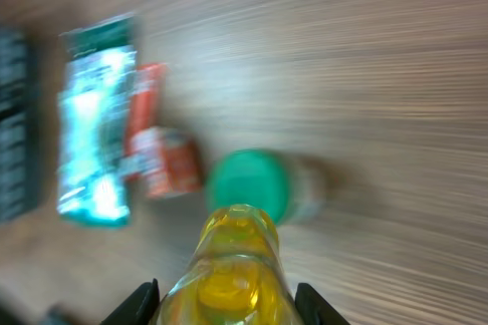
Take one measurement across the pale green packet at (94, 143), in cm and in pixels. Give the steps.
Real span ≈ 29.4 cm
Endpoints: (91, 224), (99, 24)
Span in the image = √((99 − 91)² + (224 − 24)²) = 200 px
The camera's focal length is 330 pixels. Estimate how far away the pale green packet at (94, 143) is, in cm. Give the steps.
Distance from the camera = focal length × real span ÷ span in the image = 330 × 29.4 ÷ 200 = 48.5 cm
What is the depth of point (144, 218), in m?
0.438
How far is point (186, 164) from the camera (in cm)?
37.7
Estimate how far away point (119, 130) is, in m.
0.442
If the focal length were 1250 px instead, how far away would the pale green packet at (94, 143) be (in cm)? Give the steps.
Distance from the camera = focal length × real span ÷ span in the image = 1250 × 29.4 ÷ 200 = 183.8 cm
